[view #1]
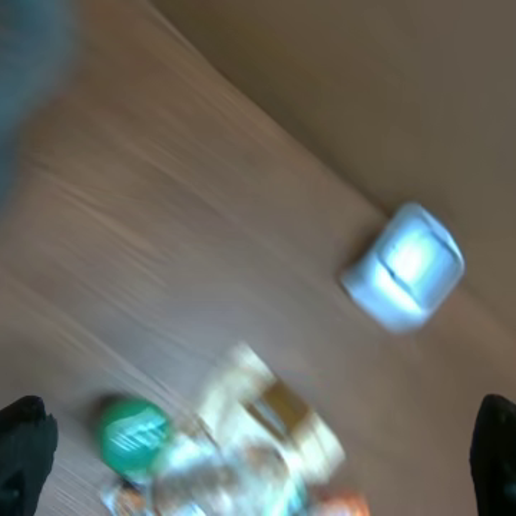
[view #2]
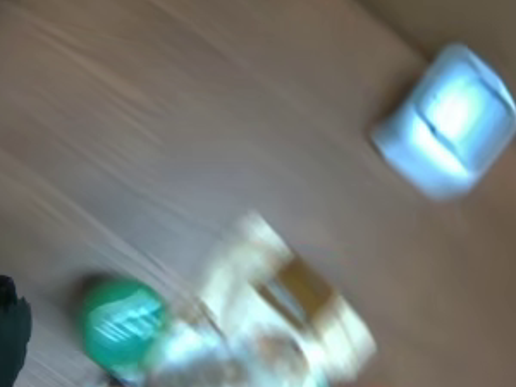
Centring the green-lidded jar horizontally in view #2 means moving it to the right.
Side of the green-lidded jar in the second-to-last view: left.
